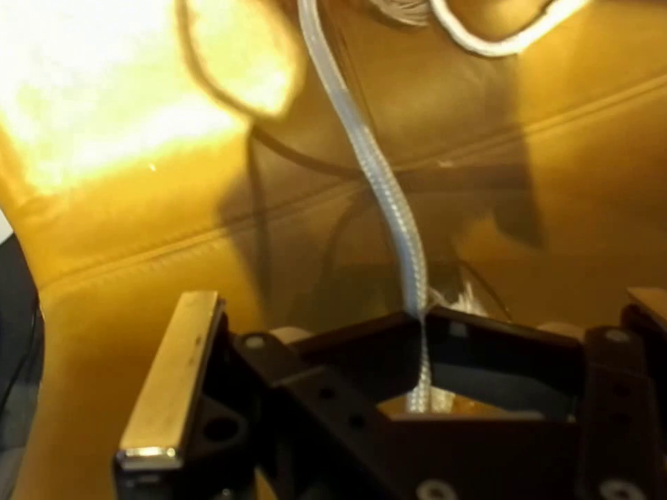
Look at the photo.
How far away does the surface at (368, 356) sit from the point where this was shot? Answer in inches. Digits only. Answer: 5.1
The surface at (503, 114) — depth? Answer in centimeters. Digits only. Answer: 26.3
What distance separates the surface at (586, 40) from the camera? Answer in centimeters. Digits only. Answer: 24.5
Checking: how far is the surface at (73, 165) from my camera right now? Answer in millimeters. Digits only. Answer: 277
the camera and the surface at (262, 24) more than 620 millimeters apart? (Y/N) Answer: N.
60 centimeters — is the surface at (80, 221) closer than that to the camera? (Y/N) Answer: Y.
